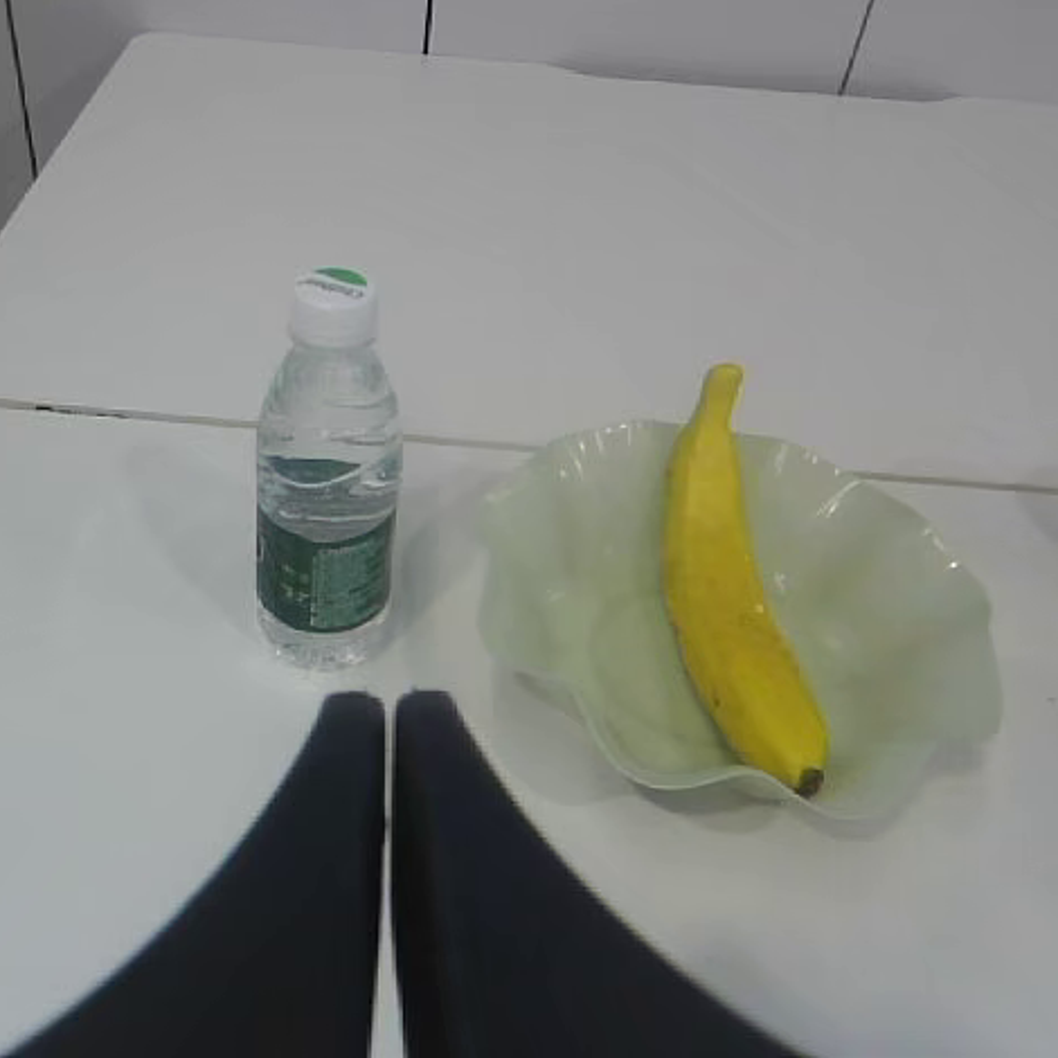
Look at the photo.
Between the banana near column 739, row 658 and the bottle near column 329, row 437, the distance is 19.0 centimetres.
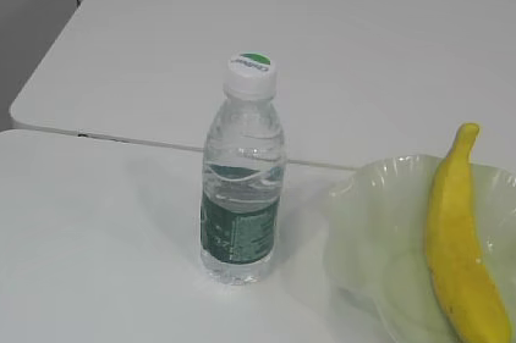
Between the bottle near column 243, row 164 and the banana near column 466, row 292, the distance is 18.7 centimetres.
